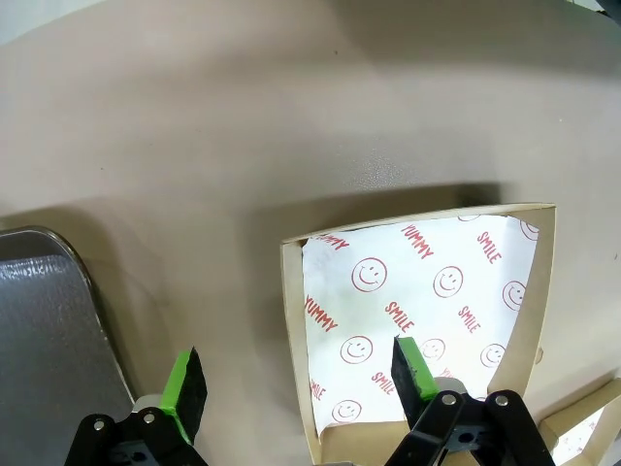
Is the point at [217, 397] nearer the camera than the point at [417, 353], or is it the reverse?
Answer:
The point at [417, 353]
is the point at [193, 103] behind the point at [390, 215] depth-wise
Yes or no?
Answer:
No
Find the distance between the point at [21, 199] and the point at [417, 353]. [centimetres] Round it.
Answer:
20 cm
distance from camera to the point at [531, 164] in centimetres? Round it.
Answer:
17 cm
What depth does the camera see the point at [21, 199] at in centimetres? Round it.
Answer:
14 cm
